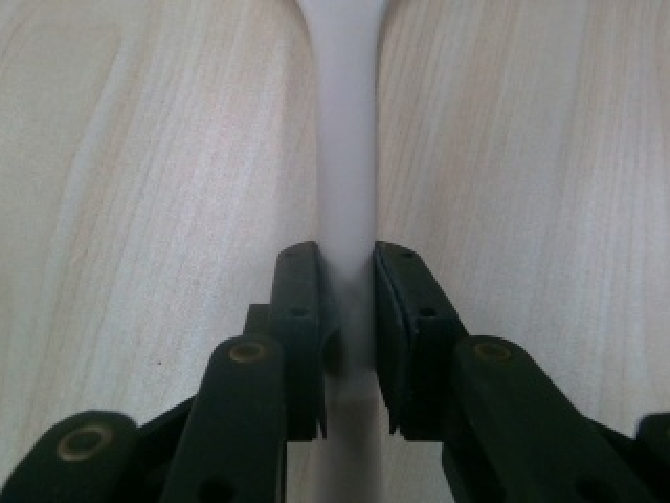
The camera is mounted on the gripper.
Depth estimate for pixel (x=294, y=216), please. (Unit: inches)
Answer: Pixel (x=294, y=216) sits about 4.7 in away.
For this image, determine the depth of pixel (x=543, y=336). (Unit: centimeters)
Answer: 12.0 cm or so.
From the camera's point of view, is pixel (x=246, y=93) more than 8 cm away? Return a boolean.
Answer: true
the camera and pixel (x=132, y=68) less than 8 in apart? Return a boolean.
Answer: true
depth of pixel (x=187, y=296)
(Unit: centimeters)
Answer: 11.3 cm from the camera.
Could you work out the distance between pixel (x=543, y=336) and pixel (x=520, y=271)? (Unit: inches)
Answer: Roughly 0.7 in.
